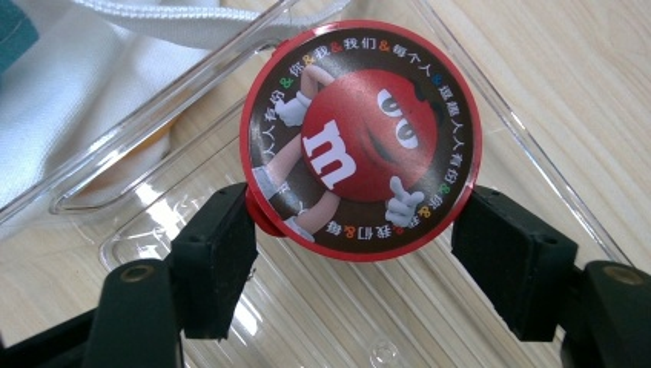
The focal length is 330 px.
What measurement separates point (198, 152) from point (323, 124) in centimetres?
10.4

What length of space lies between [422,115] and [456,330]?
13.3 cm

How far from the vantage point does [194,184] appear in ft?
0.528

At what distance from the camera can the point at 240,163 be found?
0.162m

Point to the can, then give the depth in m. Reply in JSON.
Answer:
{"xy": [361, 138], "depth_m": 0.076}

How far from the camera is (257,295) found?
0.530ft

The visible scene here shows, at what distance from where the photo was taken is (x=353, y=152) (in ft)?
0.250

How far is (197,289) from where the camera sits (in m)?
0.067

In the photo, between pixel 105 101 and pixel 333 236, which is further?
pixel 105 101

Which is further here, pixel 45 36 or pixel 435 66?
pixel 45 36

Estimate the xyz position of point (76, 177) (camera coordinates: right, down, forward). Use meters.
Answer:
(-0.070, -0.002, 0.093)

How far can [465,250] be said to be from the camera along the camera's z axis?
0.091 meters

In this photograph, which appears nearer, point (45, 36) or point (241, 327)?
point (45, 36)

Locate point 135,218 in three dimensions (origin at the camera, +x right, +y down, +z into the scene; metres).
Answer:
(-0.090, 0.017, 0.159)

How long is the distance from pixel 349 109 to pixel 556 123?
154 mm

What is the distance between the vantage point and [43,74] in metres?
0.107

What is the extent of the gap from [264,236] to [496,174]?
122mm

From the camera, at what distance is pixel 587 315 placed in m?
0.060
